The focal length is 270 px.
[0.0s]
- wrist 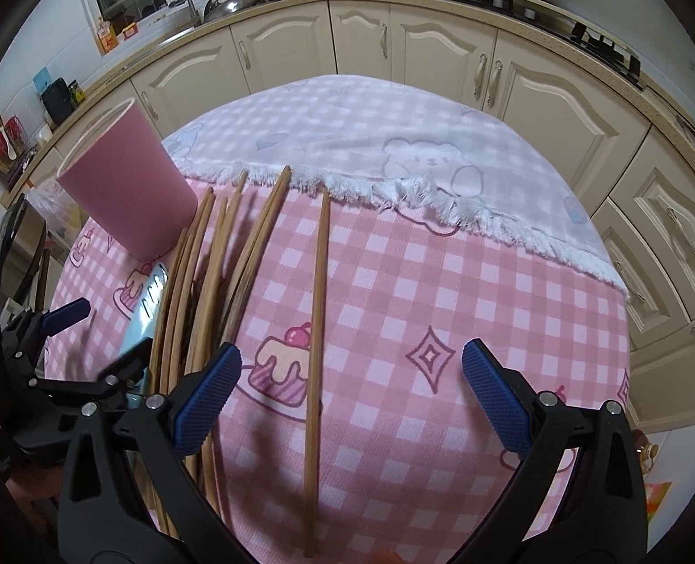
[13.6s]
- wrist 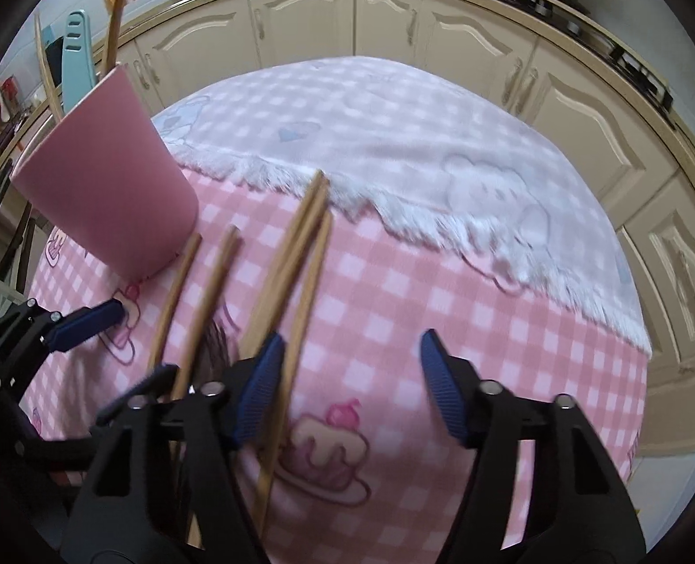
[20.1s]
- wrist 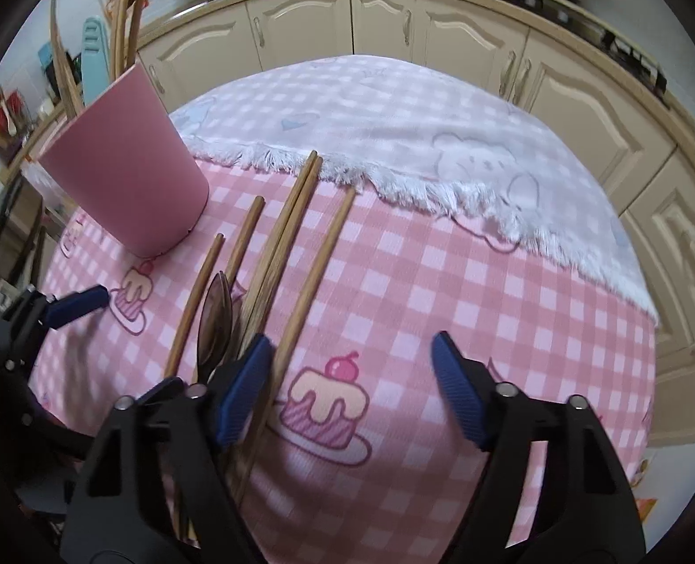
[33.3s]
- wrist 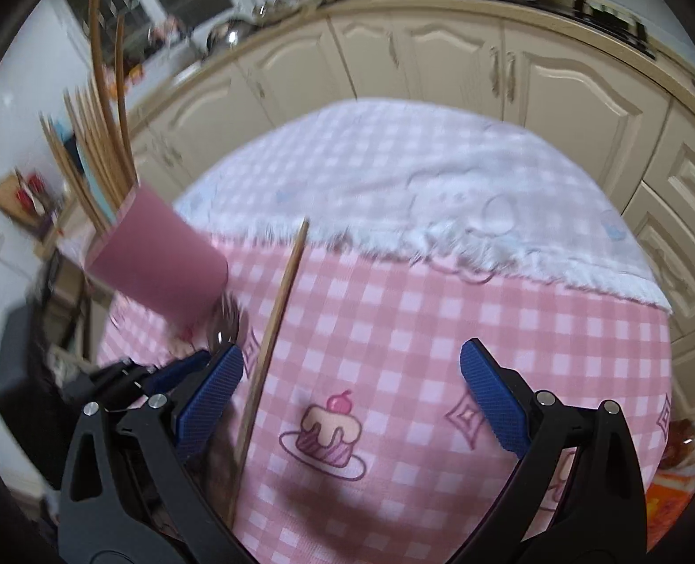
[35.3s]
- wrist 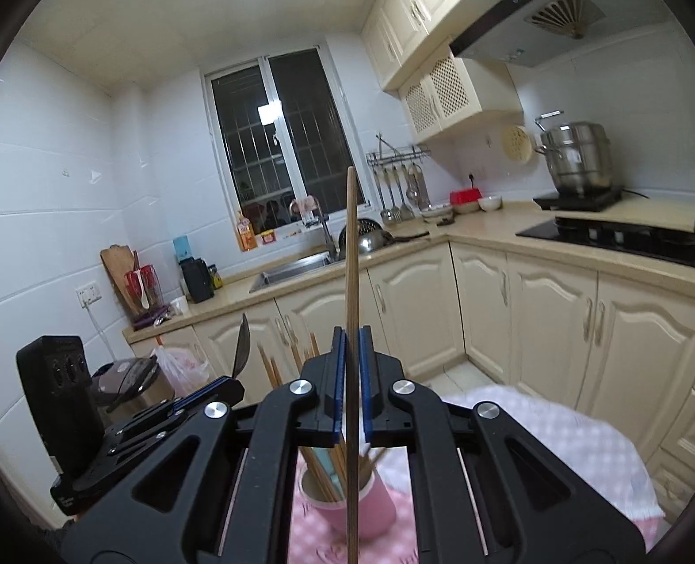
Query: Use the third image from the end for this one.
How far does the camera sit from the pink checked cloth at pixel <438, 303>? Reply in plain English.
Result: Relative to the camera, the pink checked cloth at pixel <438, 303> sits at a depth of 12.9 cm.
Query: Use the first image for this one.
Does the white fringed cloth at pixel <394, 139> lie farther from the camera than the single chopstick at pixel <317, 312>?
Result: yes
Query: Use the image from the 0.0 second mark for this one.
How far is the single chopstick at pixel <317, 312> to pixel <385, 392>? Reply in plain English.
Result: The single chopstick at pixel <317, 312> and pixel <385, 392> are 5.6 cm apart.
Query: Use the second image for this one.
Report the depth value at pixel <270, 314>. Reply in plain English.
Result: Pixel <270, 314> appears at a camera distance of 12.6 cm.
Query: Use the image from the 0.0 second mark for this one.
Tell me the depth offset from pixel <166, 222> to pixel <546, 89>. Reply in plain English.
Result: How much farther pixel <546, 89> is than pixel <166, 222> from the camera: 19.1 cm.
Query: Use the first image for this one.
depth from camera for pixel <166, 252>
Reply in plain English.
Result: The depth of pixel <166, 252> is 18.3 cm.
